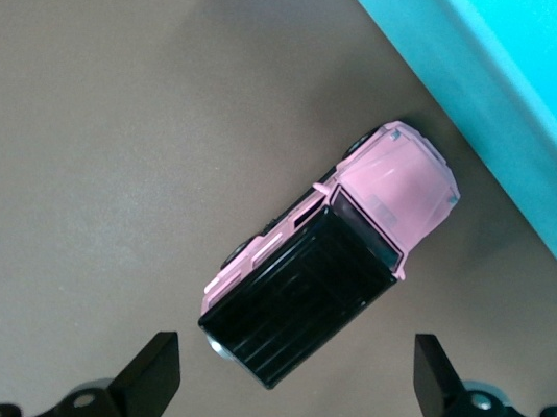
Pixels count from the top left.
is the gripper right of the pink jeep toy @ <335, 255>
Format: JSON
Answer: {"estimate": false}
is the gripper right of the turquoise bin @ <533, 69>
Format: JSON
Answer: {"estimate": false}
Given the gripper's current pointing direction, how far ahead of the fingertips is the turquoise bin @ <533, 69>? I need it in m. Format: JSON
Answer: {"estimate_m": 0.041}
